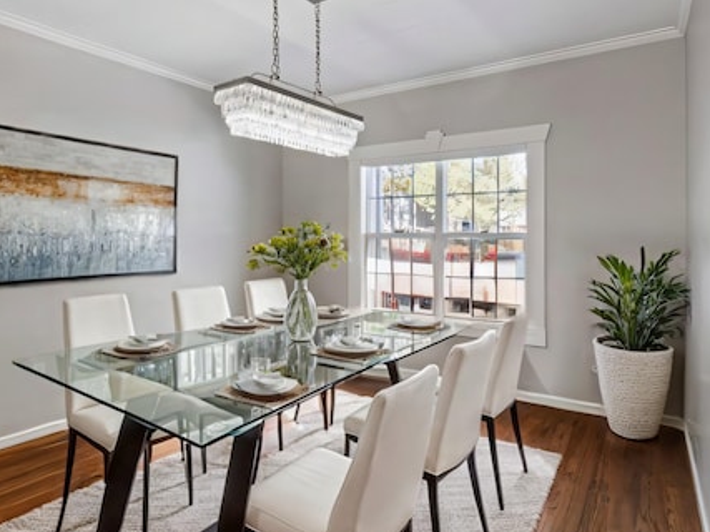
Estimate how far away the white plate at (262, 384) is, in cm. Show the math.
Edge pixels: (233, 387), (299, 384)
Actual size ≈ 23.0 cm
Size in pixels = √((299 - 233)² + (387 - 384)²) = 66 px
Focal length ≈ 510 px
Distance = focal length × actual size / size in pixels = 510 × 23.0 / 66 = 177.7 cm
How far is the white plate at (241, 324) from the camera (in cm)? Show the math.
Edge pixels: (219, 323), (258, 323)
Actual size ≈ 21.8 cm
Size in pixels = 258 - 219 = 39 px
Distance = focal length × actual size / size in pixels = 510 × 21.8 / 39 = 285.1 cm
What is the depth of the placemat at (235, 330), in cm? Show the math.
Edge pixels: (211, 326), (269, 329)
Actual size ≈ 32.9 cm
Size in pixels = √((269 - 211)² + (329 - 326)²) = 58 px
Distance = focal length × actual size / size in pixels = 510 × 32.9 / 58 = 289.3 cm
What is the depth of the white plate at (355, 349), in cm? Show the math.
Edge pixels: (323, 349), (380, 350)
Actual size ≈ 26.0 cm
Size in pixels = √((380 - 323)² + (350 - 349)²) = 57 px
Distance = focal length × actual size / size in pixels = 510 × 26.0 / 57 = 232.6 cm
